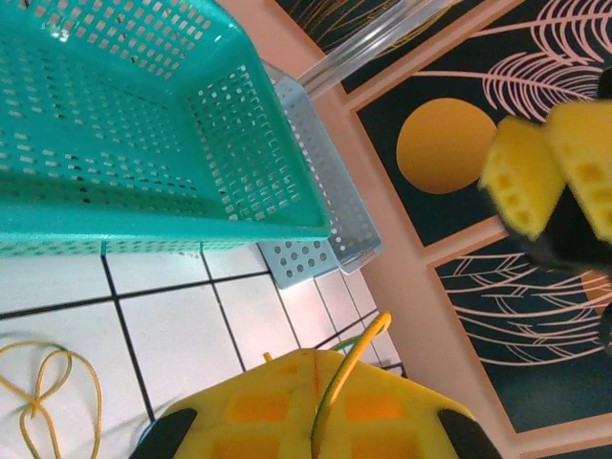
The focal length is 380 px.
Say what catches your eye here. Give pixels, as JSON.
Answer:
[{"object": "thin yellow cable", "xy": [356, 355]}]

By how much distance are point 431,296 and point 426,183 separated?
0.701ft

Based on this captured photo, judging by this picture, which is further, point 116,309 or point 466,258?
point 466,258

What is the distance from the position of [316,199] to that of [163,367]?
0.196 metres

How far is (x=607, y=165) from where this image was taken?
0.150 metres

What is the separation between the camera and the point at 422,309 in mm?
711

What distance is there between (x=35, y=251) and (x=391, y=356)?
552 mm

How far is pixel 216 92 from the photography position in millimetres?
411

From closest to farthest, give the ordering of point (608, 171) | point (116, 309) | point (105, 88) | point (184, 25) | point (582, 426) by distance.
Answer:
point (608, 171) → point (116, 309) → point (105, 88) → point (184, 25) → point (582, 426)

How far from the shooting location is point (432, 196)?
0.707 meters

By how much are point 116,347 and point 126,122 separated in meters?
0.204

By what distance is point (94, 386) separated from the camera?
221mm

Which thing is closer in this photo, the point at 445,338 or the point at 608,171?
the point at 608,171

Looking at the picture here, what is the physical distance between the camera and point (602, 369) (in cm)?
58.8

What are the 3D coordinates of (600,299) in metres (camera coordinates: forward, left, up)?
(0.590, -0.466, -0.107)

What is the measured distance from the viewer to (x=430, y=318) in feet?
2.310

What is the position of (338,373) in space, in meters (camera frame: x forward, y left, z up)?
(0.074, -0.007, -0.028)

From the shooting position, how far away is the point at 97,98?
0.324m
